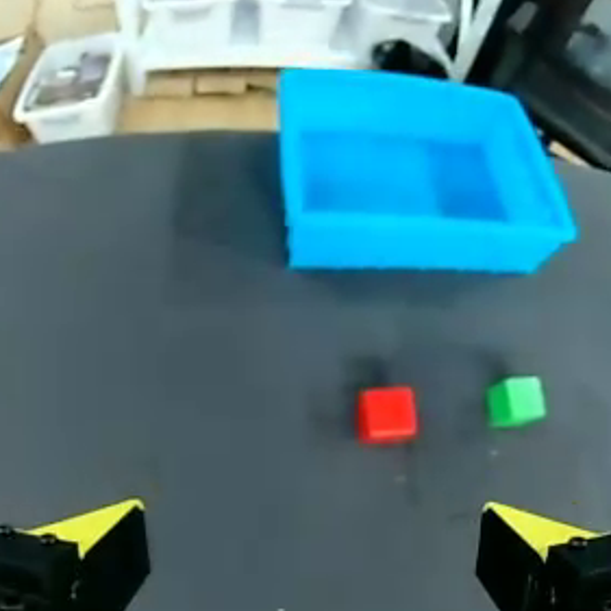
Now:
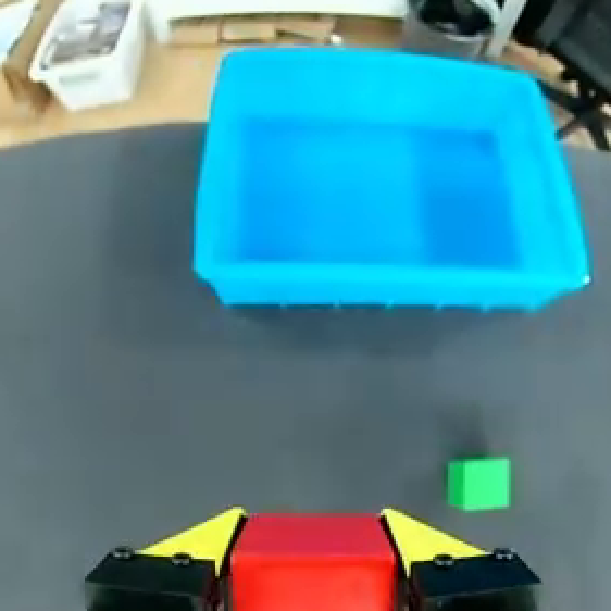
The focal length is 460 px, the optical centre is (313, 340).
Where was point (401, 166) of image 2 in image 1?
[414, 167]
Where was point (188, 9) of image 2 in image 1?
[164, 62]
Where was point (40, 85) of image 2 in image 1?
[22, 127]
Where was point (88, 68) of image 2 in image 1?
[69, 112]
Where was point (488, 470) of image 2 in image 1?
[524, 385]
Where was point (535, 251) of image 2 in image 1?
[530, 219]
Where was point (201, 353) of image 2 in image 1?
[269, 306]
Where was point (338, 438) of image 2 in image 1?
[395, 373]
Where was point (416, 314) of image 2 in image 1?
[442, 276]
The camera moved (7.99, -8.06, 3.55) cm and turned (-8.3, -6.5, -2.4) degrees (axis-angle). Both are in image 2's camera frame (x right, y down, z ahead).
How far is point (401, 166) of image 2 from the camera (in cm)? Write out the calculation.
In image 1: (414, 167)
Lens distortion: too large to triangulate
Estimated depth ≈ 32.5 cm
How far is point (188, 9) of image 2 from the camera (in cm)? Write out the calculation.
In image 1: (164, 62)
Lens distortion: too large to triangulate
Estimated depth ≈ 111.2 cm
